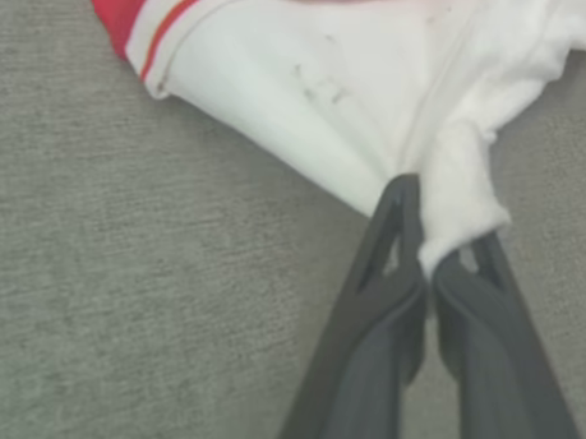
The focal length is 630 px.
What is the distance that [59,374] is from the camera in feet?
0.52

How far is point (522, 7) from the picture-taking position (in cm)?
14.6

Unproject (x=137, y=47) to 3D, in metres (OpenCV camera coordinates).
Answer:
(-0.039, -0.044, 0.171)

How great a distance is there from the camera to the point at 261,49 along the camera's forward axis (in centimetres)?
15.7

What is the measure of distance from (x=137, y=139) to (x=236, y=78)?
3.6 centimetres

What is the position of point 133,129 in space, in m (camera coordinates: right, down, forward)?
(-0.041, -0.024, 0.179)

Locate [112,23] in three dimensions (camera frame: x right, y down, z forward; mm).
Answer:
(-49, -55, 186)

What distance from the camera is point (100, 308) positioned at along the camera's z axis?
0.539 ft

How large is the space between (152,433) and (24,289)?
0.144ft

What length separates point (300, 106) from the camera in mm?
151

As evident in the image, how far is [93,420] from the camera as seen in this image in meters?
0.16

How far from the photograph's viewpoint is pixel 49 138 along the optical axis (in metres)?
0.17

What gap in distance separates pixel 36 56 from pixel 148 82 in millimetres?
34

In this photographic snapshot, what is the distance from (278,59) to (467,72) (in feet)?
0.15

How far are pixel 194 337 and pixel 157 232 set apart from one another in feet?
0.09

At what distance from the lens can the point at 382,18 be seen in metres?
0.17

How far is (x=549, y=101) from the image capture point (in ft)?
0.66
